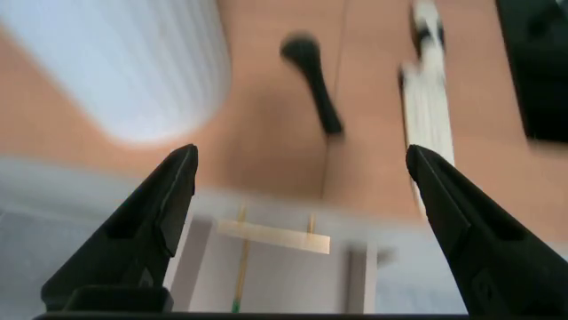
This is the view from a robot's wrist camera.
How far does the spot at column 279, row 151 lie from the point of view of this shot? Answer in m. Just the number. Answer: 0.278
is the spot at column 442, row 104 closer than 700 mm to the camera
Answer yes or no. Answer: Yes.
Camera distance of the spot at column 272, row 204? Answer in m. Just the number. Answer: 0.258
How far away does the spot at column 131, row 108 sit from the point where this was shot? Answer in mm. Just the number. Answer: 215
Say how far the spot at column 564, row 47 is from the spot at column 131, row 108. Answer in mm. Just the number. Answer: 488
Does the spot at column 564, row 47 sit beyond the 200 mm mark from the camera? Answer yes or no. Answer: Yes.
